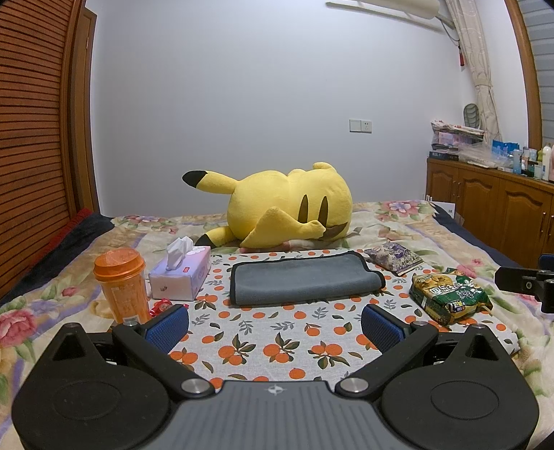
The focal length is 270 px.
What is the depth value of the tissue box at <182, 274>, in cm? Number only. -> 47.2
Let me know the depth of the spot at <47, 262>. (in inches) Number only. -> 21.4
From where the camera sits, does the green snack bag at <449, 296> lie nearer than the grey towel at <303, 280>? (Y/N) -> Y.
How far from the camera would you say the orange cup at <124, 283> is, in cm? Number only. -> 32.6
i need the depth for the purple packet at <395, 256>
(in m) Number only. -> 0.598
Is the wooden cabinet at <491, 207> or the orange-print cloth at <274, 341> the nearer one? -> orange-print cloth
